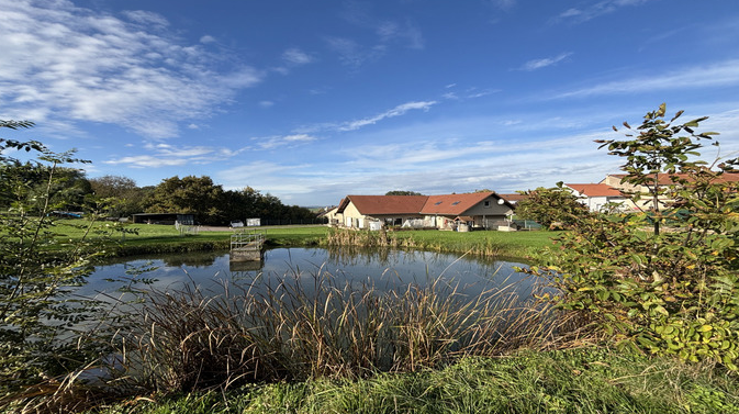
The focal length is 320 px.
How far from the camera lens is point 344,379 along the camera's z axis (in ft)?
9.26

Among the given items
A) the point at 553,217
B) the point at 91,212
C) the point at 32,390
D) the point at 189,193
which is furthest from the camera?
the point at 189,193

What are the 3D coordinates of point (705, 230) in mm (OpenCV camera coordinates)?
(3085, 219, 2982)

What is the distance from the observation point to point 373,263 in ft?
48.4

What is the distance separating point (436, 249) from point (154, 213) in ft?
129

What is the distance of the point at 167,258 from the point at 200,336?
17308 millimetres

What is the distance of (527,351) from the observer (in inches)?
140

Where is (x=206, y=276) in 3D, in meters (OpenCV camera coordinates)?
(-6.22, 2.67, 12.31)

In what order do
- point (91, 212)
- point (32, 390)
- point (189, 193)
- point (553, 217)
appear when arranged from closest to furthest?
point (32, 390) → point (91, 212) → point (553, 217) → point (189, 193)

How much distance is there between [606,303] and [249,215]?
49.1 m

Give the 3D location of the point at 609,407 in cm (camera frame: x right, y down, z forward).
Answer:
(171, 143, 227)

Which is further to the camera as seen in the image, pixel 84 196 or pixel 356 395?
pixel 84 196

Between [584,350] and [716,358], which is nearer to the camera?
[716,358]

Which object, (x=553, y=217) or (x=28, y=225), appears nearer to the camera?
(x=28, y=225)

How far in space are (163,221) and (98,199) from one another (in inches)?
1986

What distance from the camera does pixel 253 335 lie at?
3.58 meters

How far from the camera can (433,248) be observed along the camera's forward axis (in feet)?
66.0

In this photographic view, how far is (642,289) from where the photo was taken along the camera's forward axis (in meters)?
2.85

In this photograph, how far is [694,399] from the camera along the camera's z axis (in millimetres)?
2222

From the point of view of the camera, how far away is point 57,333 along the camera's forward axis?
284 cm

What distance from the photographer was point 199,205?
43.9 metres

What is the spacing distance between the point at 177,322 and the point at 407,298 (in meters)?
2.70

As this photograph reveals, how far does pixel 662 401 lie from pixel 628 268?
1.87m
